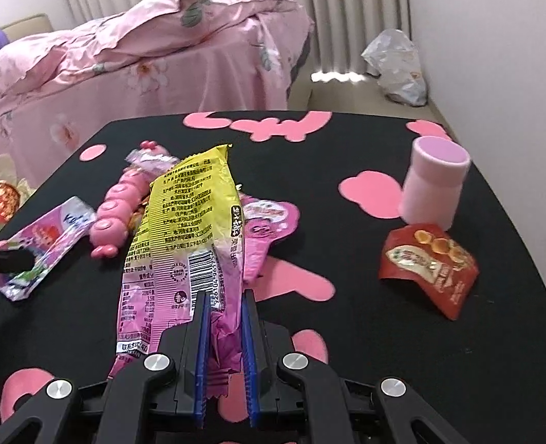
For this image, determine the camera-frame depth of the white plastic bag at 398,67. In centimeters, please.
154.0 cm
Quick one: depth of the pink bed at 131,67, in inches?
21.3 in
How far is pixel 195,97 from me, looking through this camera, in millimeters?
567 mm
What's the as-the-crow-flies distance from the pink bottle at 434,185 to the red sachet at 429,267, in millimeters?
66 mm
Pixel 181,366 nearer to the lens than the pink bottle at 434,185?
yes
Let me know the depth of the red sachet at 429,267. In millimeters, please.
197 mm
